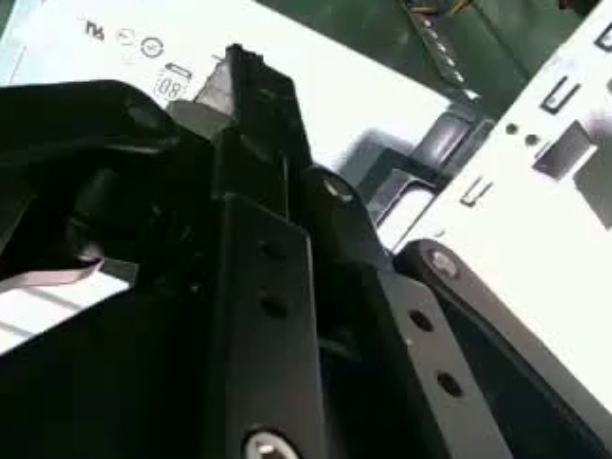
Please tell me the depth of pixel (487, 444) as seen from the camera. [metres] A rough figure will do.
I'd say 0.09 metres.
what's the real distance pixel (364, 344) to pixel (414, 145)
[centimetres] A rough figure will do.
That's roughly 15 centimetres.
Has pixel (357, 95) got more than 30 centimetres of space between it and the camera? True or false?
false
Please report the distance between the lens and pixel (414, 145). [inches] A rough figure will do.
9 inches from the camera.
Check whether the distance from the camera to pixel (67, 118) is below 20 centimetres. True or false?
true
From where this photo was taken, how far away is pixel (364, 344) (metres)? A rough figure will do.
0.10 metres.
